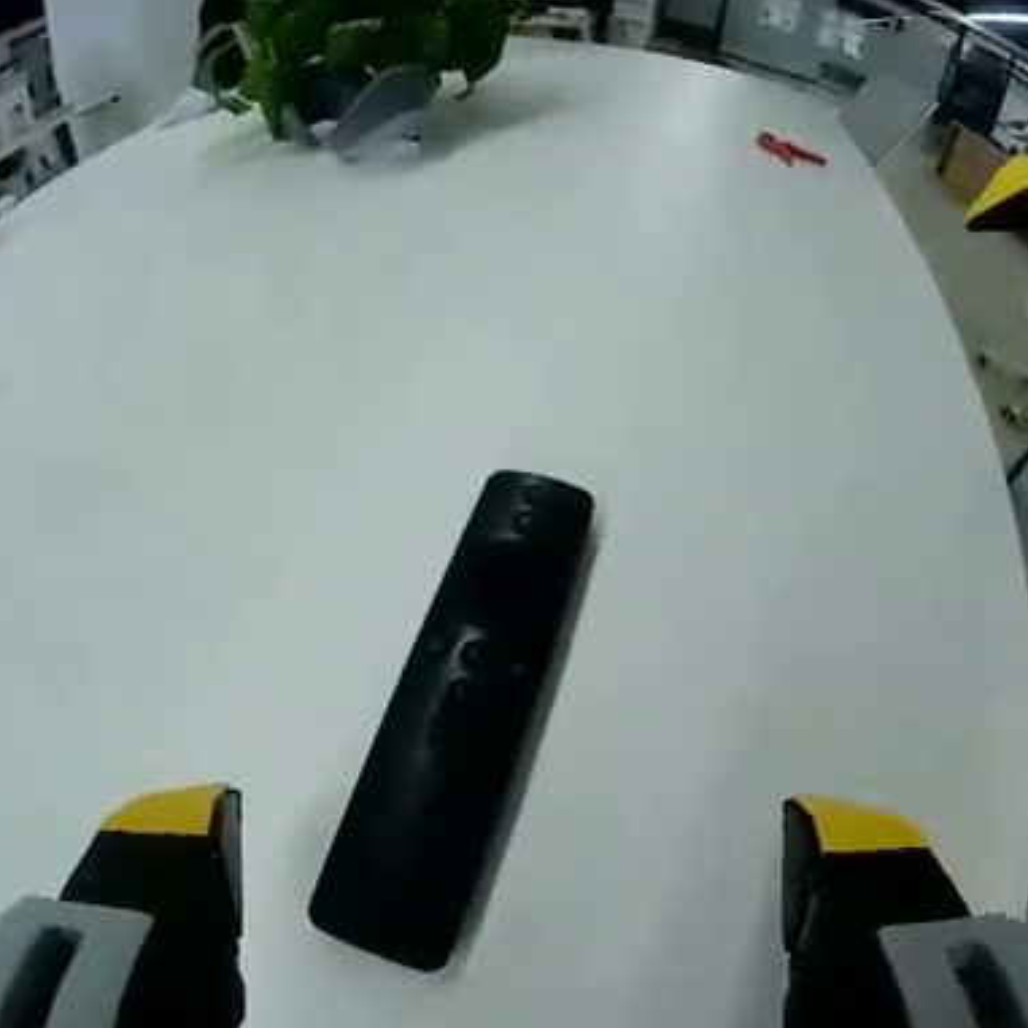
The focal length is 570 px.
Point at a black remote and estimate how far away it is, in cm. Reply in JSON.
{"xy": [414, 840], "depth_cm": 12.1}
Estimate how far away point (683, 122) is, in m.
0.533
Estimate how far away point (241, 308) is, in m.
0.269
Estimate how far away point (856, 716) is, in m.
0.153
